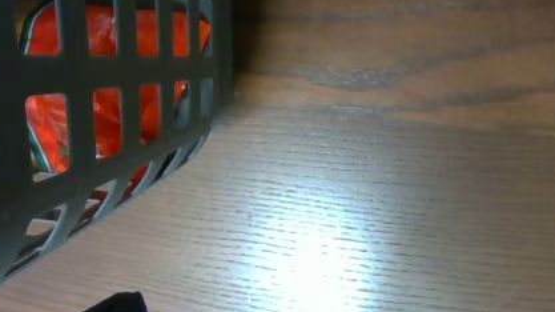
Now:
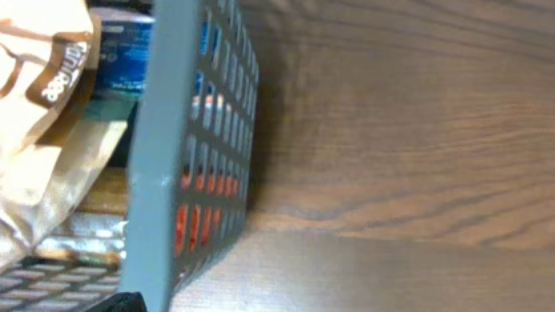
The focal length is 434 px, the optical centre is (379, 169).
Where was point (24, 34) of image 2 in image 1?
out of view
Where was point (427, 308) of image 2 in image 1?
[539, 246]
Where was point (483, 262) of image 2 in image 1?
out of view
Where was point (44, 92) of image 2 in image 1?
out of view
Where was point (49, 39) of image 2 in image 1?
out of view
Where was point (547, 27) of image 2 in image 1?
out of view
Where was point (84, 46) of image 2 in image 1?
out of view
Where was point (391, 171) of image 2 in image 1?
out of view
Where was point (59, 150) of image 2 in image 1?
out of view
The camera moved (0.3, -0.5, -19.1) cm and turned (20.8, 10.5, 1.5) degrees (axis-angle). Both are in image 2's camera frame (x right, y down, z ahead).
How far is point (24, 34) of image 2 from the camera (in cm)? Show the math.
In image 1: out of view, so can't triangulate
Estimated depth ≈ 30.4 cm
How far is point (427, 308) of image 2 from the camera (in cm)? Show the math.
In image 1: (539, 246)
Lens distortion: small
With the camera's turn undone = (539, 246) rotated by (-20.8, -10.5, -1.5) degrees = (473, 415)
Parallax in y = 415 - 308 = 107 px
Pixels from centre = 415 - 169 = 246 px
Depth = (focal length · move down - pixels from centre · move ahead) / parallax = (434 · (-0.5) - 246 · (-19.1)) / 107 = (-217 - (-4698.6)) / 107 = 4481.6 / 107 = 41.9 cm
